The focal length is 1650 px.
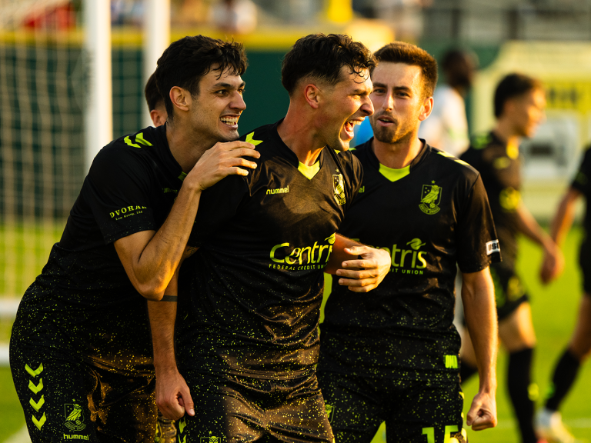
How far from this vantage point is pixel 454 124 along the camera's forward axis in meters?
14.7

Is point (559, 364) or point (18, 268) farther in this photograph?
point (18, 268)

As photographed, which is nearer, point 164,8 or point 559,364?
point 559,364

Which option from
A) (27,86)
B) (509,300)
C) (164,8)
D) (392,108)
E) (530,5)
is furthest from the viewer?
(530,5)

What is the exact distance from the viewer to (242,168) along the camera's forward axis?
5.77m

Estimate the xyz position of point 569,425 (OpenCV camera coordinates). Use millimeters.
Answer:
(1999, 1489, 12001)

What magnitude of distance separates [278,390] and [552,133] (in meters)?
28.9

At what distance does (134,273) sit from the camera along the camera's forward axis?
18.6 ft

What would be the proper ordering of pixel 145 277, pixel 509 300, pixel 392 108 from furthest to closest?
1. pixel 509 300
2. pixel 392 108
3. pixel 145 277

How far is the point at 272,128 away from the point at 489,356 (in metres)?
1.51

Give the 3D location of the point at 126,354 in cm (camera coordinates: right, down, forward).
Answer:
(-70, 55, 687)

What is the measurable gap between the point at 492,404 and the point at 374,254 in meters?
0.95

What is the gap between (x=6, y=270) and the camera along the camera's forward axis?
21.7 meters

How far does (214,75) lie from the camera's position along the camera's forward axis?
6.11m

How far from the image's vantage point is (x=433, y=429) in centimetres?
700

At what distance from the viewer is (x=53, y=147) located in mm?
28785

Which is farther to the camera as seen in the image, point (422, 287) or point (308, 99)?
point (422, 287)

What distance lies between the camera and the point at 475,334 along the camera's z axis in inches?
282

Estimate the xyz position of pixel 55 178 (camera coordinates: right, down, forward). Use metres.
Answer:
(-3.96, -0.72, 27.30)

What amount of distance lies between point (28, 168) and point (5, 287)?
687 cm

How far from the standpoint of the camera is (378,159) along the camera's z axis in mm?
7484

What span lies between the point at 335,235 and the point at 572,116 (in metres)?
28.5

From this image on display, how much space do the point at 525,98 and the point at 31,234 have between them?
586 inches
